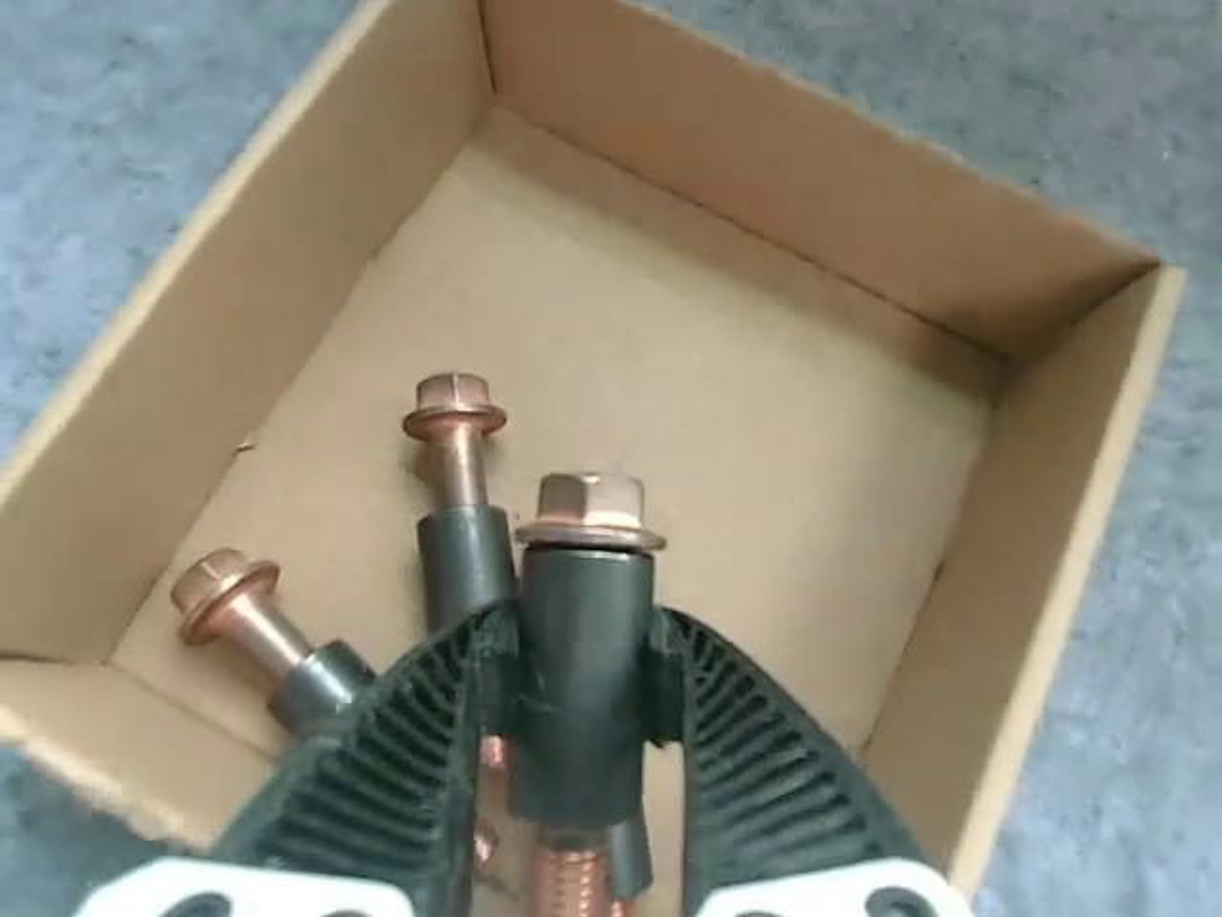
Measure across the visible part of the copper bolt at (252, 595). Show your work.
Actual size ≈ 1.5 cm
Edges: (234, 640), (267, 561)
Size in the image = √((267 − 234)² + (640 − 561)²) = 86 px
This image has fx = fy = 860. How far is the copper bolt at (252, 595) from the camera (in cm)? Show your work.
Distance from the camera = focal length × actual size ÷ size in the image = 860 × 1.5 ÷ 86 = 15.0 cm
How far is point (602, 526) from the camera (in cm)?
11.4
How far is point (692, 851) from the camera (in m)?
0.080
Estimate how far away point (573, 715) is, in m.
0.113
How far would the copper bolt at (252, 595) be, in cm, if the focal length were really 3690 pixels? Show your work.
Distance from the camera = focal length × actual size ÷ size in the image = 3690 × 1.5 ÷ 86 = 64.4 cm
